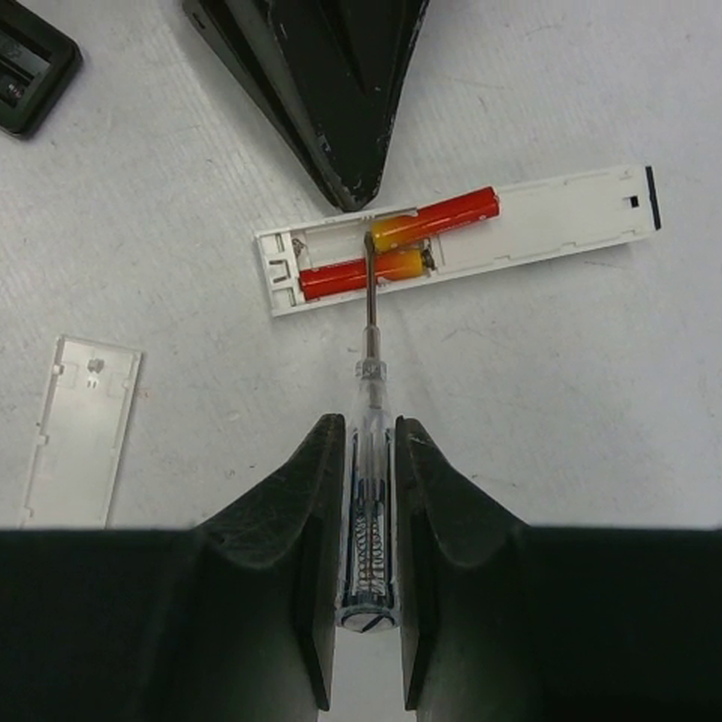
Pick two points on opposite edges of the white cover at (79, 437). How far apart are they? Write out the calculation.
Physical span ≈ 2.9 cm
Edges: (39, 429), (123, 447)
Span in the image = √((123 − 39)² + (447 − 429)²) = 86 px
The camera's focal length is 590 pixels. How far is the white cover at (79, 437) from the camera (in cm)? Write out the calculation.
Distance from the camera = focal length × physical span ÷ span in the image = 590 × 2.9 ÷ 86 = 19.9 cm
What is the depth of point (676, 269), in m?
0.251
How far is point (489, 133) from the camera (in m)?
0.231
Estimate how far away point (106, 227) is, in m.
0.205
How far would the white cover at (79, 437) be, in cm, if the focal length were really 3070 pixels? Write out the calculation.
Distance from the camera = focal length × physical span ÷ span in the image = 3070 × 2.9 ÷ 86 = 103.5 cm
